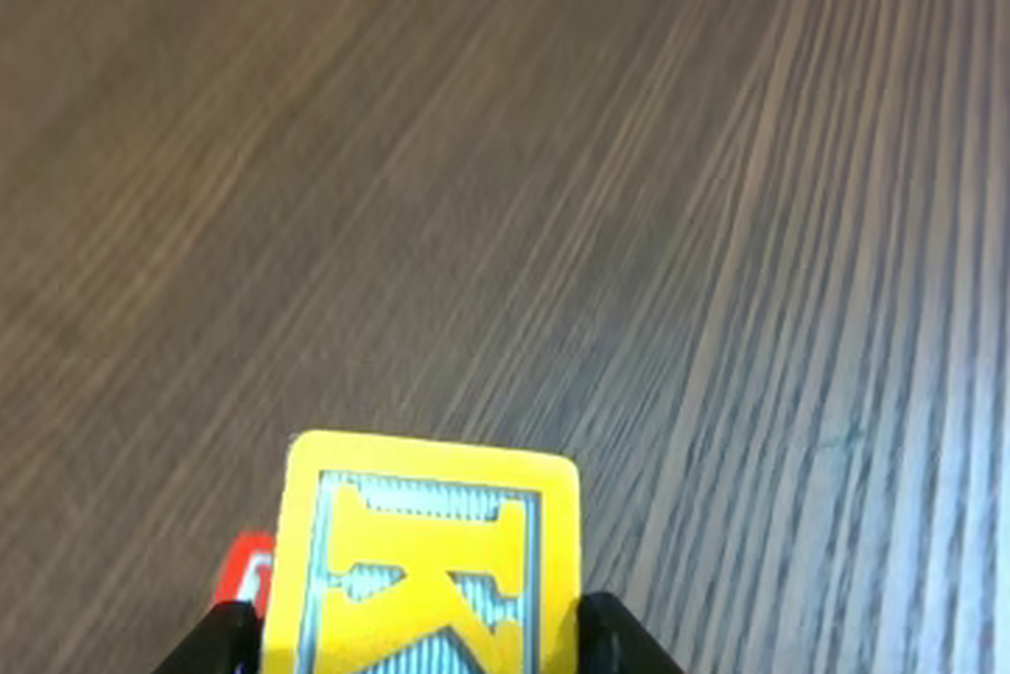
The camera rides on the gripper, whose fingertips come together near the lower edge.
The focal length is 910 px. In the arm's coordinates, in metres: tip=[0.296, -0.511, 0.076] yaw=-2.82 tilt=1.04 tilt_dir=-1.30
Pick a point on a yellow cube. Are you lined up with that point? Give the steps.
Yellow cube: pixel (432, 591)
Spot straight below the gripper: (408, 649)
Error right in the picture ~ 0.002 m
Error up in the picture ~ 0.003 m
Picture right, in the arm's axes = (cos(yaw), sin(yaw)) = (cos(-2.82), sin(-2.82)) = (-0.949, -0.316)
Picture up, in the arm's axes = (-sin(yaw), cos(yaw)) = (0.316, -0.949)
Move = error right * picture right + error up * picture up = 0.002 * (-0.949, -0.316) + 0.003 * (0.316, -0.949) = (-0.001, -0.003) m
New position = tip + move = (0.296, -0.511) + (-0.001, -0.003) = (0.295, -0.514) m
Distance to move = sqrt((-0.001)**2 + (-0.003)**2) = 0.003 m
Lined up (within 0.02 m)? 0.003 < 0.02, so yes
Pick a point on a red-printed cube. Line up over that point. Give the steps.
Red-printed cube: pixel (244, 569)
Spot straight below the gripper: (408, 649)
Error right in the picture ~ -0.023 m
Error up in the picture ~ 0.026 m
Picture right, in the arm's axes = (cos(yaw), sin(yaw)) = (cos(-2.82), sin(-2.82)) = (-0.949, -0.316)
Picture up, in the arm's axes = (-sin(yaw), cos(yaw)) = (0.316, -0.949)
Move = error right * picture right + error up * picture up = -0.023 * (-0.949, -0.316) + 0.026 * (0.316, -0.949) = (0.030, -0.017) m
New position = tip + move = (0.296, -0.511) + (0.030, -0.017) = (0.326, -0.528) m
Distance to move = sqrt(0.030**2 + (-0.017)**2) = 0.034 m
Lined up before the move (within 0.02 m)? 0.034 >= 0.02, so no
